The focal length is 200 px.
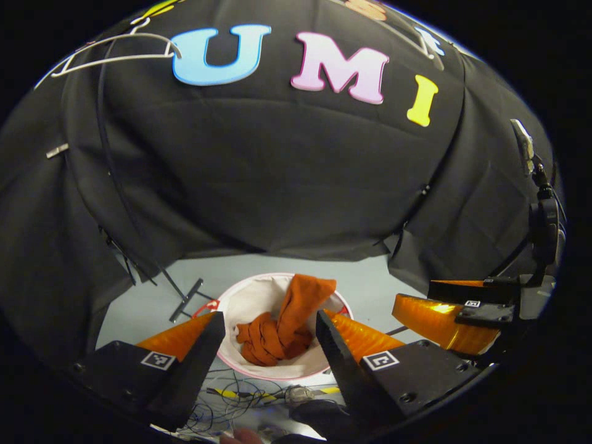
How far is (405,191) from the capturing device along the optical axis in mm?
855

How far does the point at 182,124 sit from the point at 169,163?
16.1 centimetres

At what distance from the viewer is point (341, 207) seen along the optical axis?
2.765ft

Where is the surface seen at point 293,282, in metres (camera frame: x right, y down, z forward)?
(-0.004, 0.189, 0.517)

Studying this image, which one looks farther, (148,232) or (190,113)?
(148,232)

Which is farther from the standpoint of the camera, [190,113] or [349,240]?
[349,240]

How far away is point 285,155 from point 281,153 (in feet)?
0.054

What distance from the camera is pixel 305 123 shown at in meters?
0.543

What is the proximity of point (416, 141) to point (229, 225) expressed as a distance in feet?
2.985

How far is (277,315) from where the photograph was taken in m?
0.600

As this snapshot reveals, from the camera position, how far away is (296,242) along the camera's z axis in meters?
0.958

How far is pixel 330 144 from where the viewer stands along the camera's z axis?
0.614m

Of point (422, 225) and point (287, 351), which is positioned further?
point (422, 225)

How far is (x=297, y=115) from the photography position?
0.518m

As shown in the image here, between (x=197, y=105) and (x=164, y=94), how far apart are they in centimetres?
12.4

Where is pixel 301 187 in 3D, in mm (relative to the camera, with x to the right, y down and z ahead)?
(24, -145, 726)

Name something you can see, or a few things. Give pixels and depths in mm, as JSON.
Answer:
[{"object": "laundry hamper", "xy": [246, 296], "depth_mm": 500}]

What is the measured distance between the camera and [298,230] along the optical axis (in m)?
0.900
